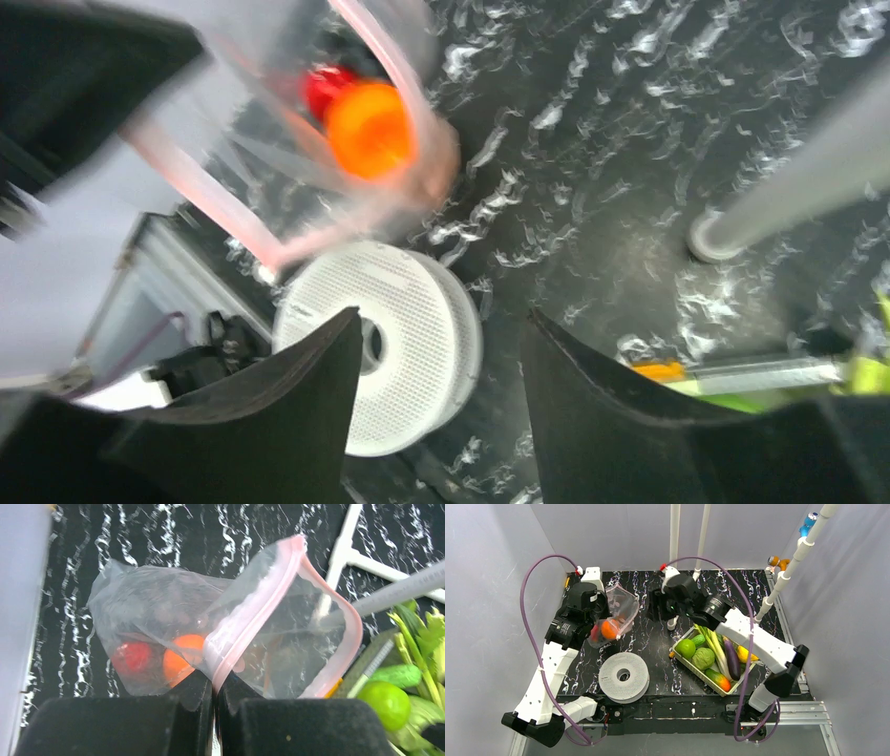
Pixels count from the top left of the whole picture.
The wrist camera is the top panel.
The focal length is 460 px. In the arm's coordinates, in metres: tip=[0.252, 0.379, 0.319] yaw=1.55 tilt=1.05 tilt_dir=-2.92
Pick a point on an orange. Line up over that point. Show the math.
Orange: pixel (367, 128)
Spot straight below the gripper: (564, 315)
Gap right in the picture ≈ -0.128 m
Gap up in the picture ≈ 0.146 m
Picture right, in the arm's axes = (cos(yaw), sin(yaw)) = (cos(1.55), sin(1.55)) = (0.021, 1.000)
Picture up, in the arm's axes = (-sin(yaw), cos(yaw)) = (-1.000, 0.021)
Move = gap right · picture right + gap up · picture up = -0.128 · (0.021, 1.000) + 0.146 · (-1.000, 0.021) = (-0.149, -0.125) m
Goal = tip + move = (0.252, 0.379) + (-0.149, -0.125) = (0.103, 0.254) m
Distance to move = √((-0.149)² + (-0.125)²) = 0.194 m
Lined up to begin with (within 0.02 m)? 0.194 ≥ 0.02, so no
